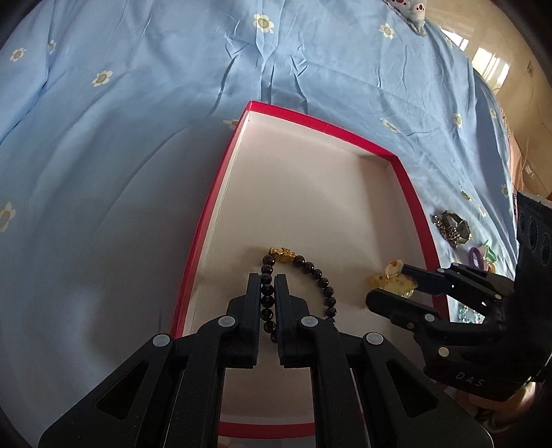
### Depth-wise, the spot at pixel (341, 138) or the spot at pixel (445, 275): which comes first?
The nearer one is the spot at pixel (445, 275).

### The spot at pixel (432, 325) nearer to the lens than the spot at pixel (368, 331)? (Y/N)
Y

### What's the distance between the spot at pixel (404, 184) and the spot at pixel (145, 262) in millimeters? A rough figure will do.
That's roughly 281 mm.

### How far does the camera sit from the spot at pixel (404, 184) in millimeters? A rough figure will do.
The depth is 223 mm.

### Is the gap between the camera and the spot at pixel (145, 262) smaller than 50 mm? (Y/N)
N

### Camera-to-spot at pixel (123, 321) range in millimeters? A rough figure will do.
I'd estimate 96 mm.

